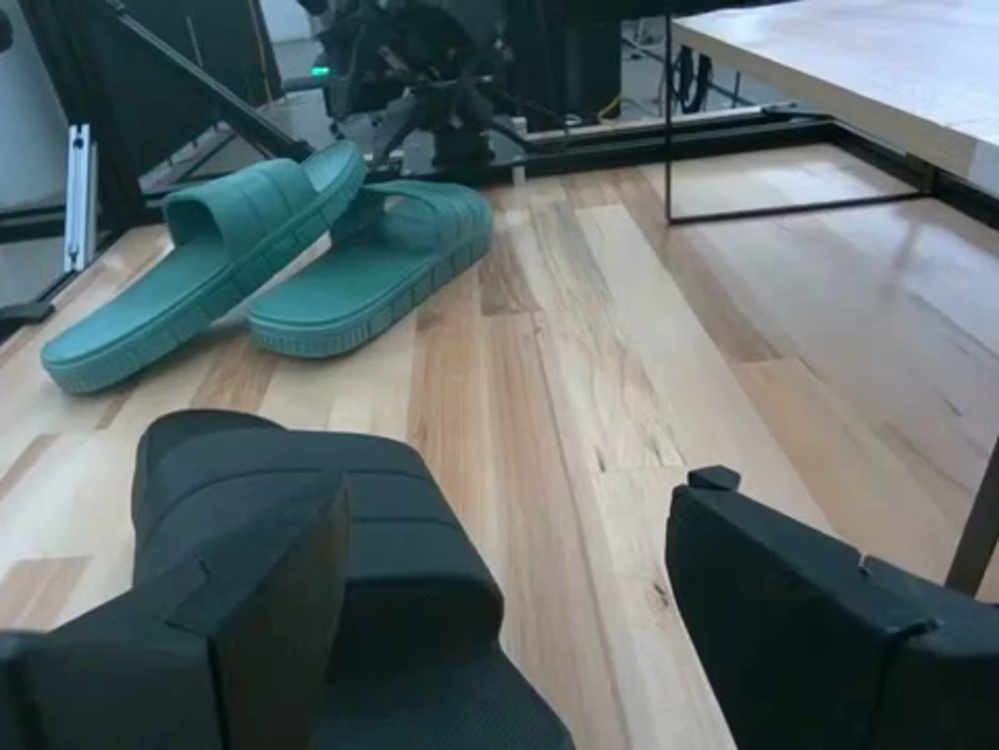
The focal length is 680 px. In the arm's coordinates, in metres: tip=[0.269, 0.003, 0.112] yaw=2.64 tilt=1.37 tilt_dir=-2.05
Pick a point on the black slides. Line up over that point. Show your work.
Black slides: pixel (404, 536)
Where the gripper would land: below the picture
Error right in the picture ~ -0.025 m
Error up in the picture ~ 0.046 m
Picture right, in the arm's axes = (cos(yaw), sin(yaw)) = (cos(2.64), sin(2.64)) = (-0.877, 0.481)
Picture up, in the arm's axes = (-sin(yaw), cos(yaw)) = (-0.481, -0.877)
Move = error right * picture right + error up * picture up = -0.025 * (-0.877, 0.481) + 0.046 * (-0.481, -0.877) = (0.000, -0.052) m
Target = tip + move = (0.269, 0.003) + (0.000, -0.052) = (0.269, -0.049) m
Distance to move = sqrt(0.000**2 + (-0.052)**2) = 0.052 m
Lined up before the move (within 0.02 m)? 0.052 >= 0.02, so no
